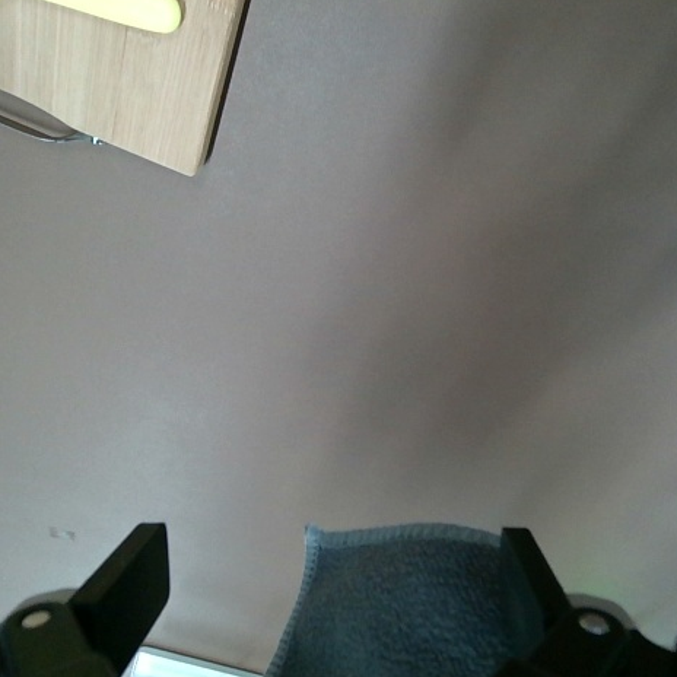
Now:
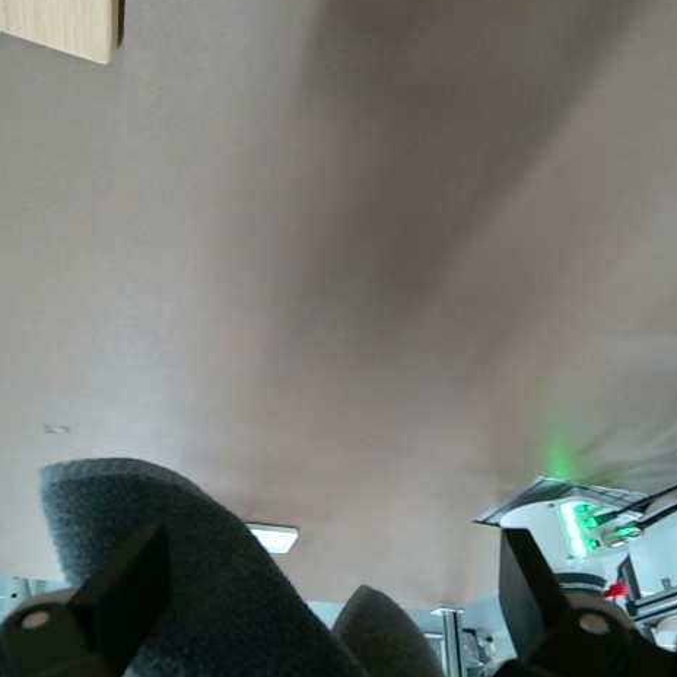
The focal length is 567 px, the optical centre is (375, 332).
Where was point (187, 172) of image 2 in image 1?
[246, 282]
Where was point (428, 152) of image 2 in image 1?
[483, 284]
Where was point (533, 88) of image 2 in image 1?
[590, 232]
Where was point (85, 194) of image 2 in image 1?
[145, 294]
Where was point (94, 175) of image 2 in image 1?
[157, 277]
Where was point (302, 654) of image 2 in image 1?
moved
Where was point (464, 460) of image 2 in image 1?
hidden
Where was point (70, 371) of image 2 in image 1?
[90, 471]
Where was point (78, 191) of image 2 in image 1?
[139, 290]
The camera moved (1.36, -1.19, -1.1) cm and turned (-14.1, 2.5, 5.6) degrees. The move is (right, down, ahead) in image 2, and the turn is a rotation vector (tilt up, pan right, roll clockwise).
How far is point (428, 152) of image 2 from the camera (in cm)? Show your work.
Match in image 1: (483, 284)
Lens distortion: small
With the camera's turn undone = (483, 284) rotated by (14.1, -2.5, -5.6) degrees = (450, 129)
Shift in y = 129 - 152 = -23 px
Pixels from centre = 129 - 332 = -203 px
Depth = (focal length × move down - pixels from centre × move ahead) / shift = (567 × (-1.19) - (-203) × (-1.1)) / (-23) = (-674.73 - 223.3) / (-23) = -898.03 / (-23) = 39.0 cm
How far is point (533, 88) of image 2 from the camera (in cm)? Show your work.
Match in image 1: (590, 232)
Lens distortion: small
With the camera's turn undone = (590, 232) rotated by (14.1, -2.5, -5.6) degrees = (560, 60)
Shift in y = 60 - 88 = -28 px
Pixels from centre = 60 - 332 = -272 px
Depth = (focal length × move down - pixels from centre × move ahead) / shift = (567 × (-1.19) - (-272) × (-1.1)) / (-28) = (-674.73 - 299.2) / (-28) = -973.93 / (-28) = 34.8 cm
